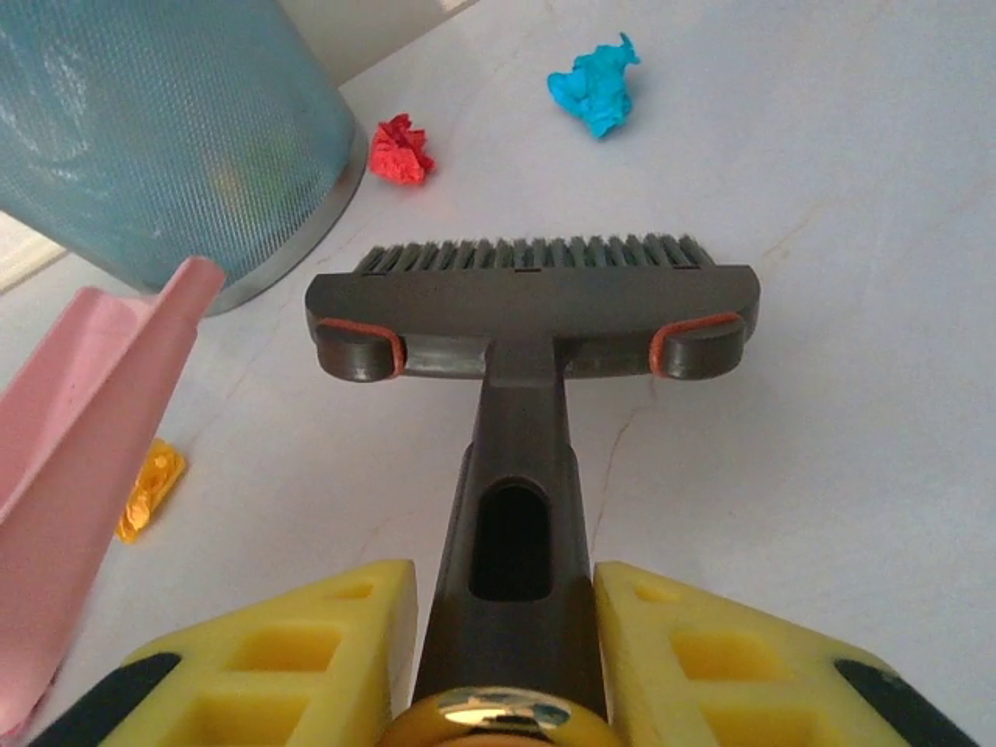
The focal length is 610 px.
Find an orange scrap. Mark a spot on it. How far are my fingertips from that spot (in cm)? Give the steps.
Where the fingertips would meet: pixel (503, 592), depth ≈ 9.4 cm
Orange scrap: pixel (151, 486), depth ≈ 35.1 cm
Forward = object depth − fingertip depth = 35.1 − 9.4 = 25.7 cm
Right of the fingertips ≈ -20.0 cm
Down from the fingertips ≈ 3.2 cm
Distance = √(forward² + right² + down²) = √(25.7² + (-20.0)² + 3.2²) = 32.7 cm
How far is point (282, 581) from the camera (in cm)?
28.8
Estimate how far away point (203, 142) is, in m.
0.345
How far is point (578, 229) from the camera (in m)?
0.318
